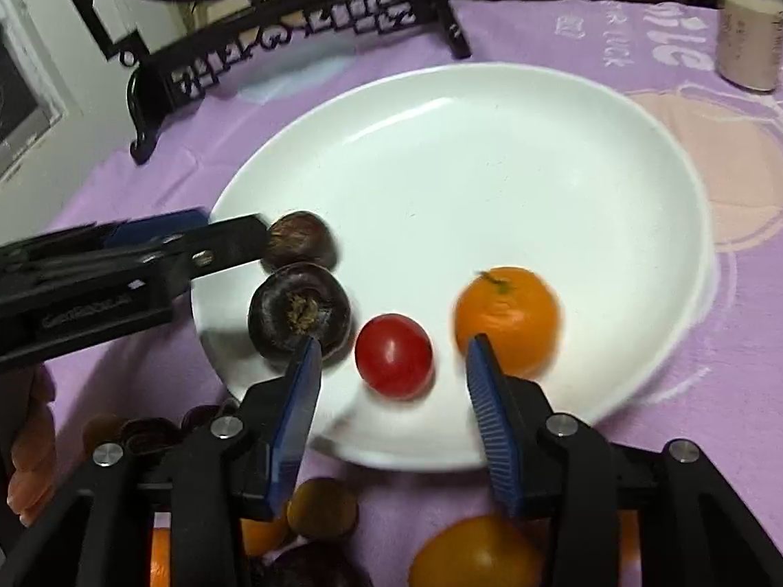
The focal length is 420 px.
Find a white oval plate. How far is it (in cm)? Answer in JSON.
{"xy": [438, 176], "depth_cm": 25.0}
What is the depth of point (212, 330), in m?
0.172
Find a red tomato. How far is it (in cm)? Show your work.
Pixel: (393, 344)
Edges: (394, 314), (394, 399)
Size in the image = 399 - 314 = 85 px
True size ≈ 3.2 cm
Distance = focal length × true size / size in the image = 420 × 3.2 / 85 = 15.8 cm
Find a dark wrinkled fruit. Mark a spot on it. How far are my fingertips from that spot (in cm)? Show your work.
Where the fingertips would meet: pixel (400, 355), depth ≈ 12.9 cm
Dark wrinkled fruit: pixel (301, 301), depth ≈ 16.9 cm
Forward = object depth - fingertip depth = 16.9 - 12.9 = 4.0 cm
Right of the fingertips ≈ -4.0 cm
Down from the fingertips ≈ -1.1 cm
Distance = √(forward² + right² + down²) = √(4.0² + (-4.0)² + (-1.1)²) = 5.8 cm
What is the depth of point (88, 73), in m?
0.989
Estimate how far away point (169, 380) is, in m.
0.198
